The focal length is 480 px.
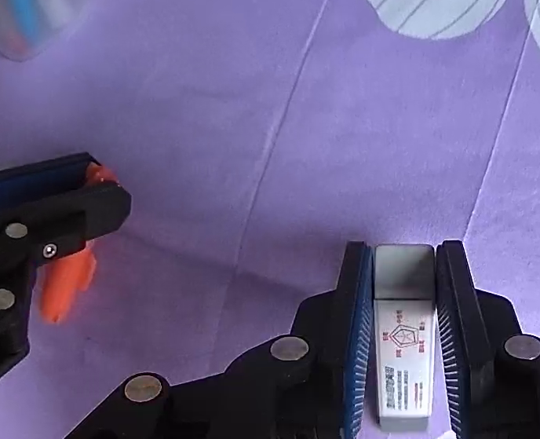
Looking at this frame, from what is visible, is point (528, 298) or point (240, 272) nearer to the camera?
point (528, 298)

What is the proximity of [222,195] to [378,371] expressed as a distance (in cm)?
8.3

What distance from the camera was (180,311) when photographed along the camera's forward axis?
0.561 ft

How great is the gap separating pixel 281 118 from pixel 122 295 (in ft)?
0.299

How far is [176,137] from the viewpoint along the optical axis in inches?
7.39

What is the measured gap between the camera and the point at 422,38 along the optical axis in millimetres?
168

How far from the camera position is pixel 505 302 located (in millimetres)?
92

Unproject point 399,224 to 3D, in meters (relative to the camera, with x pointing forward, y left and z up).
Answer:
(0.155, -0.042, -0.002)

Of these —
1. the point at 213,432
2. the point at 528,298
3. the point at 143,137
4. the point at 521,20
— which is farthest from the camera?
the point at 143,137

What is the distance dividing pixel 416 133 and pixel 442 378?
0.084m

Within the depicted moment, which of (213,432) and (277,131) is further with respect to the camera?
(277,131)

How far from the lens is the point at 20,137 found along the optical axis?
0.215m

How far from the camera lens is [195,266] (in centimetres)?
17.3

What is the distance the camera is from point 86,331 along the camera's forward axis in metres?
0.181

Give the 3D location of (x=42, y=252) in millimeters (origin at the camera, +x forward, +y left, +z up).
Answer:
(136, 70, -12)

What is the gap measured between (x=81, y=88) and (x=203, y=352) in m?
0.130

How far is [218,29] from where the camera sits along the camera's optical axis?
19.6 cm

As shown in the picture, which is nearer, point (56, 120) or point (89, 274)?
point (89, 274)

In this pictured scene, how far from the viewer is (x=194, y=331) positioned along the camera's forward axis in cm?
16.8

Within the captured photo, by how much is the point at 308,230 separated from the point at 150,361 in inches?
3.02

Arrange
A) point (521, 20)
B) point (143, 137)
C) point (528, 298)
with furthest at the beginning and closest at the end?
point (143, 137) > point (521, 20) > point (528, 298)

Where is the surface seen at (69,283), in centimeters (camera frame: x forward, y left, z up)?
(16.8, 7.5, -2.5)

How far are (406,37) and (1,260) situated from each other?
16.0 centimetres
